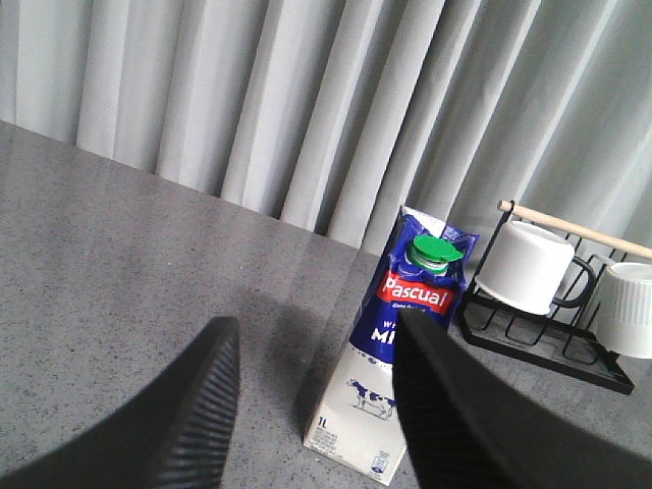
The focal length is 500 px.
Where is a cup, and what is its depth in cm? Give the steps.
Pixel: (623, 331)
Edge pixels: (623, 263), (623, 354)
Span in pixels = 354 − 263 = 91 px
Real span ≈ 11.1 cm
Distance from the camera = focal length × real span ÷ span in pixels = 500 × 11.1 ÷ 91 = 61.0 cm
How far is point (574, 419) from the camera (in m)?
0.567
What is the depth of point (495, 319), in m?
0.715
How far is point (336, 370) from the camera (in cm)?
37.5
